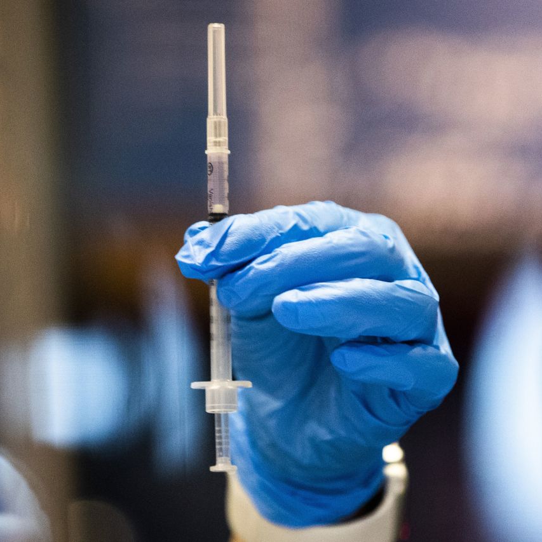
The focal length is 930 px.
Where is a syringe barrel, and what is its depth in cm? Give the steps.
Pixel: (219, 338)
Endpoints: (215, 281), (223, 379)
Size in the image = √((223 − 215)² + (379 − 281)²) = 98 px
Actual size ≈ 3.4 cm
Depth = focal length × actual size / size in the image = 930 × 3.4 / 98 = 32.3 cm
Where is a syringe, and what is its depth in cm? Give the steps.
Pixel: (218, 211)
Endpoints: (215, 23), (224, 469)
Size in the image = √((224 − 215)² + (469 − 23)²) = 446 px
Actual size ≈ 15.0 cm
Depth = focal length × actual size / size in the image = 930 × 15.0 / 446 = 31.3 cm
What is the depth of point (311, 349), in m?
0.374
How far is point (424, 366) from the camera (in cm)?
32.3
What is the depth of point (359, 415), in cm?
35.2
